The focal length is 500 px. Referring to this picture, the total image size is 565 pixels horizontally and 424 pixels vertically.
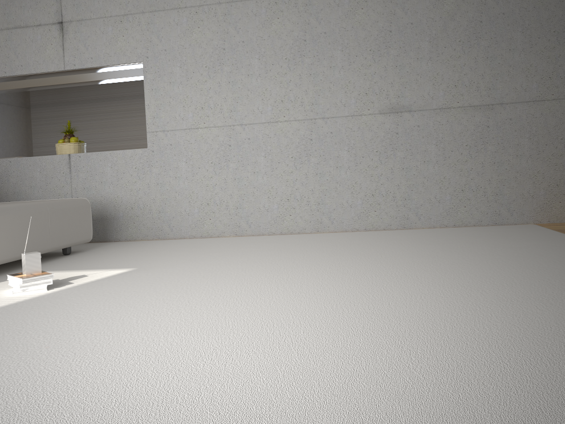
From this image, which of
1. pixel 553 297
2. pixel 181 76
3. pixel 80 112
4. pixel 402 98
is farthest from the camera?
pixel 80 112

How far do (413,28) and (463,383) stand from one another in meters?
4.27

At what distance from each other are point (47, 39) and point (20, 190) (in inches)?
69.0

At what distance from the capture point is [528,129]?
4843mm

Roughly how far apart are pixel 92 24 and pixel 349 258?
159 inches

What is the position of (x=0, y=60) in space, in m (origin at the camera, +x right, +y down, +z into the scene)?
(-3.27, -1.75, 5.72)

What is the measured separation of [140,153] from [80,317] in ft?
10.9

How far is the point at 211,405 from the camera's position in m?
1.42

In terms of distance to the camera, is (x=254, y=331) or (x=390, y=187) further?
(x=390, y=187)

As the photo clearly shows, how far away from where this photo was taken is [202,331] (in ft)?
6.90

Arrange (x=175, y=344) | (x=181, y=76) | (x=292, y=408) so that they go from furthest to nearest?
(x=181, y=76) → (x=175, y=344) → (x=292, y=408)

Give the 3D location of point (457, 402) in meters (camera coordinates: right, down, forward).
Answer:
(0.45, 0.49, 1.34)

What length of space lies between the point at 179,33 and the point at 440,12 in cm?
274

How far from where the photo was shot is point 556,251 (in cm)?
336

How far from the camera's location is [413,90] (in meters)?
4.99

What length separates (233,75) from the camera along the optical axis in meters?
5.28

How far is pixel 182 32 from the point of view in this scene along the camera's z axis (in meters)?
5.34

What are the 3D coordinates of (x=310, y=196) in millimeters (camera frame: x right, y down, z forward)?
(291, -169, 5251)

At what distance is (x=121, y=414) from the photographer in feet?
4.60

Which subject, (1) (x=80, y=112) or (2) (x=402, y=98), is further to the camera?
(1) (x=80, y=112)

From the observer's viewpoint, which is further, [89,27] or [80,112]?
[80,112]

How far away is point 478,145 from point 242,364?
4.00 metres

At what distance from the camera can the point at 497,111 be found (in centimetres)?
488
